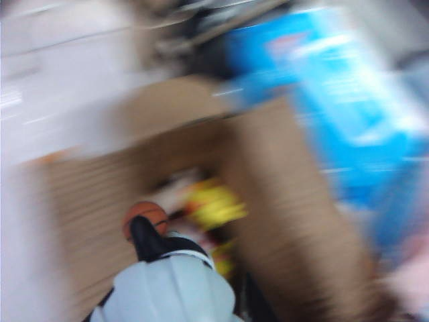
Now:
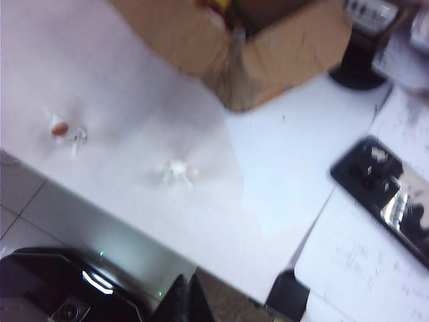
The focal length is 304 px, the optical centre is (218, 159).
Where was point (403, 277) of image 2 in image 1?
out of view
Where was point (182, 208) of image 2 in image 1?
out of view
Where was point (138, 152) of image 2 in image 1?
out of view
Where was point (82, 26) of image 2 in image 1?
[33, 191]
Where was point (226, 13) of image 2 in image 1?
[213, 234]
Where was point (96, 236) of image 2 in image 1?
out of view
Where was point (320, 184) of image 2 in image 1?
out of view
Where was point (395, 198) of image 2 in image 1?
out of view
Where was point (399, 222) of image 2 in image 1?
out of view
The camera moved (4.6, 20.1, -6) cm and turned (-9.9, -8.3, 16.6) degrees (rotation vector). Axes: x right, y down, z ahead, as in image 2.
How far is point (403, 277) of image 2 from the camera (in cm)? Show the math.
Match in image 1: out of view, so can't triangulate
Depth by eye ≈ 35.0 cm
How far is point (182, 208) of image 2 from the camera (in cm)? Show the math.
Match in image 1: out of view, so can't triangulate
Depth by eye ≈ 34.7 cm
